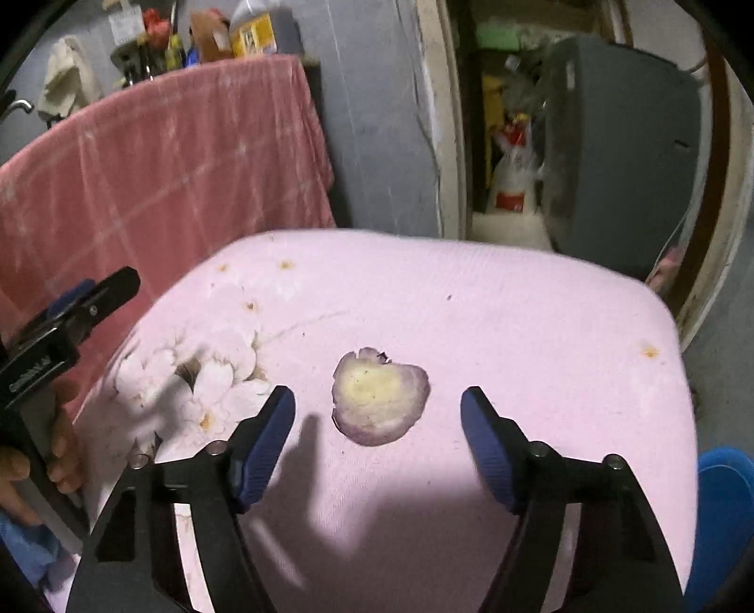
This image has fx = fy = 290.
[request] If the robot picked up the round purple-and-yellow peel, which horizontal direction would it need to carry it to reach the pink flowered cloth at column 495, row 320?
[1] right [2] left
[reply] 1
[request] Is the width of the round purple-and-yellow peel small enough for fingers that open to 10 cm?
[1] No [2] Yes
[reply] 2
